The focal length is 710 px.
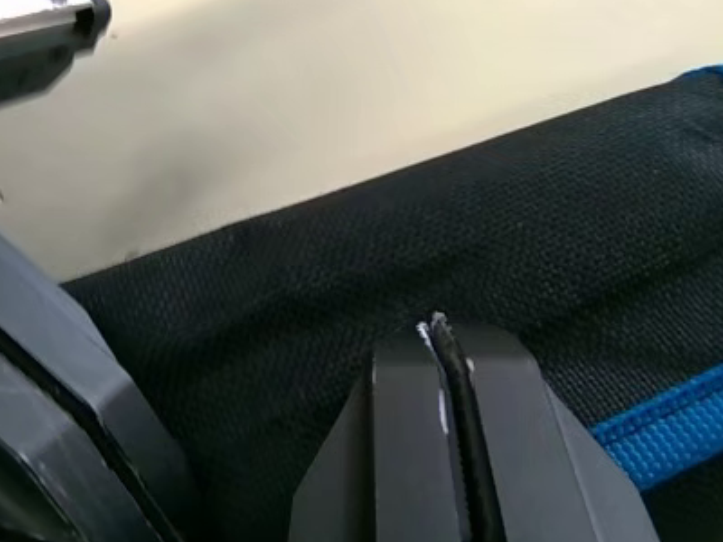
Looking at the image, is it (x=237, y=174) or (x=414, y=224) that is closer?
(x=414, y=224)

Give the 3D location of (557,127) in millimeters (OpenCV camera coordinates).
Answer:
(36, -26, 131)

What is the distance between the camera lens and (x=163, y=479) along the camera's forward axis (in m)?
0.088

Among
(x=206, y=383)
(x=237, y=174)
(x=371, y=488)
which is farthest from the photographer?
(x=237, y=174)

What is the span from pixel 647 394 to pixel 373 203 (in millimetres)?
53

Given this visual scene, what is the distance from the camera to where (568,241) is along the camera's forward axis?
0.116 metres

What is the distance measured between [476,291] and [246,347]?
0.037 metres

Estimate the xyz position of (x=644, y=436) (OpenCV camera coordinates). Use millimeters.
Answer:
(39, 23, 96)

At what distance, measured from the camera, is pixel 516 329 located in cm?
10.9

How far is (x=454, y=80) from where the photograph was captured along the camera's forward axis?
0.167 metres

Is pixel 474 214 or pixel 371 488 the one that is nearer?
pixel 371 488

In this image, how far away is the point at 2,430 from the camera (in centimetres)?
7.4

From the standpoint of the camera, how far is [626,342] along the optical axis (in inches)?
4.21

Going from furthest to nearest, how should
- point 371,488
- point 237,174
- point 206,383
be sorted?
point 237,174 > point 206,383 > point 371,488

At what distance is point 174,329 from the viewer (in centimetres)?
10.5

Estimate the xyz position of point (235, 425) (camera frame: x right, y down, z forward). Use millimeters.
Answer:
(-18, 23, 102)

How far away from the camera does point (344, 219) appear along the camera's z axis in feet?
0.388

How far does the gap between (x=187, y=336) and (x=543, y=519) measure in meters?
0.061

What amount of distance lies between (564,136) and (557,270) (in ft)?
0.093

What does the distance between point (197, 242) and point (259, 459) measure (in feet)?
0.127

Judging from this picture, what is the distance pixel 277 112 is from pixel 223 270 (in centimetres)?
6.2

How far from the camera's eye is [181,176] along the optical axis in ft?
0.496

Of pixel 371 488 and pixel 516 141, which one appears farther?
pixel 516 141
